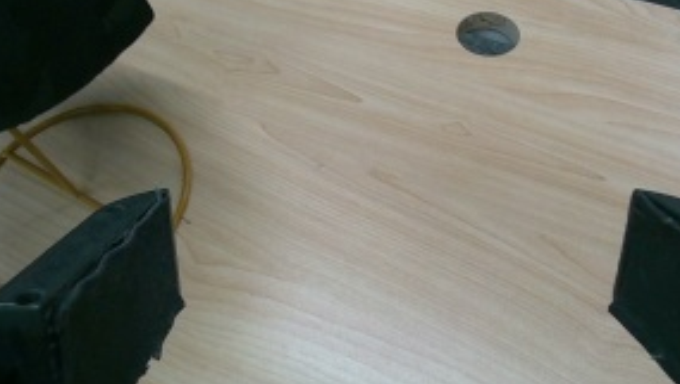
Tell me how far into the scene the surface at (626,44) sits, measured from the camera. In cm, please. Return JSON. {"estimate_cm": 39.1}
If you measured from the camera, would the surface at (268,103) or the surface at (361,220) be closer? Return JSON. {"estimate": "surface at (361,220)"}
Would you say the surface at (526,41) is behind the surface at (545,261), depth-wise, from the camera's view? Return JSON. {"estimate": true}
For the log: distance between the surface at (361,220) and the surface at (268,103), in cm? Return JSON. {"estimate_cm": 12.2}
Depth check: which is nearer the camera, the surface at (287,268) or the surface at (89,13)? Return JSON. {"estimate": "surface at (89,13)"}
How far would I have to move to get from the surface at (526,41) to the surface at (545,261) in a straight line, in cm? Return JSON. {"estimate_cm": 18.5}
